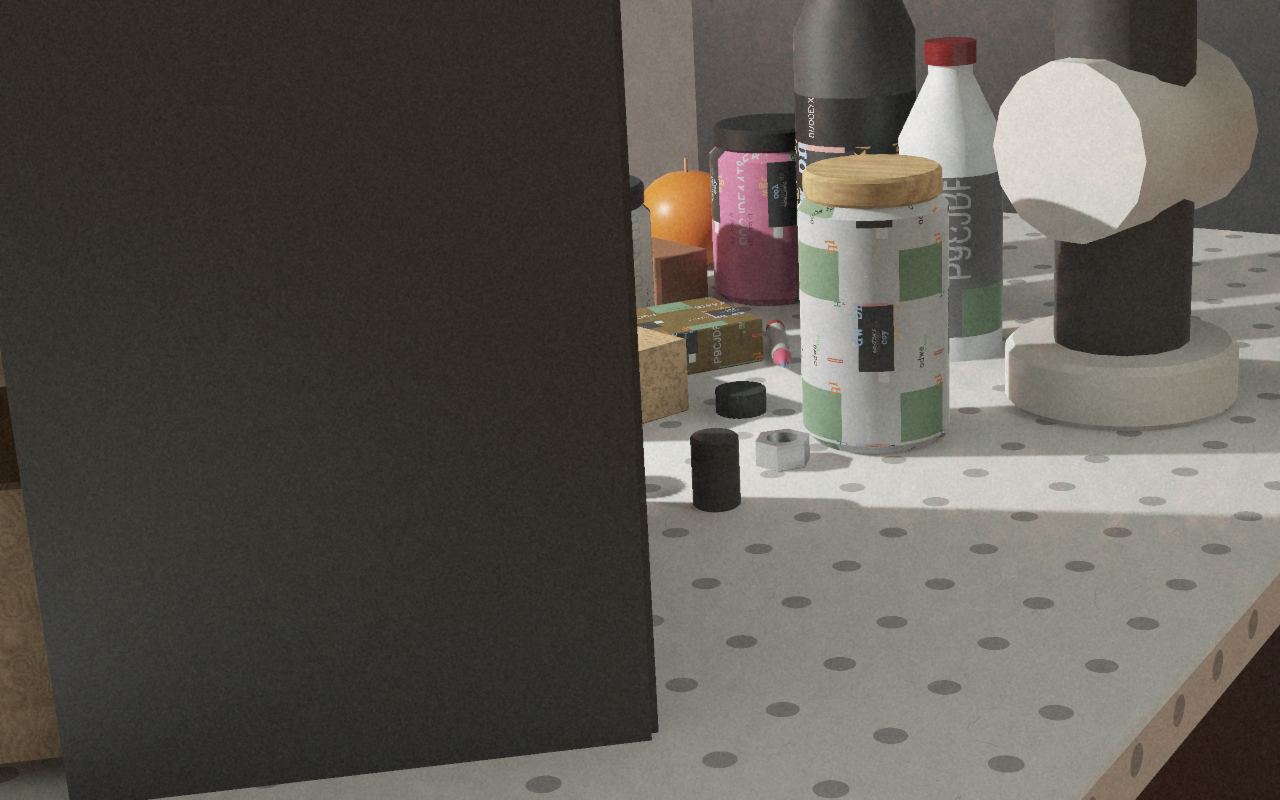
Which of these is closer to the viewer: the spot at pixel (853, 297) or the marker at (778, 343)?
=> That would be the spot at pixel (853, 297).
farther from camera: the jar at (755, 209) or the spot at pixel (293, 494)?
=> The jar at (755, 209), by depth.
Does the bottle at (970, 189) sit beyond the 600 millimeters mark from the camera? Write 1 for yes and 0 for no.
=> 1
Is the spot at pixel (238, 783) more than 400 millimeters from where the picture was taken? Write 1 for yes and 0 for no.
=> 1
